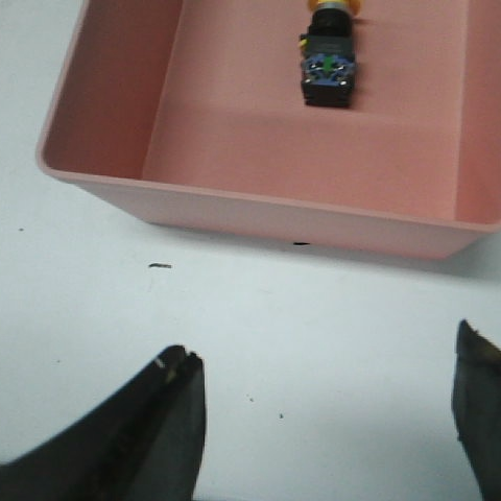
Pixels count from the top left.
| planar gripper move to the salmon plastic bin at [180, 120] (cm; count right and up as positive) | (-10.5, 1.9) |
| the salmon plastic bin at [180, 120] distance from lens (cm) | 38.0 |
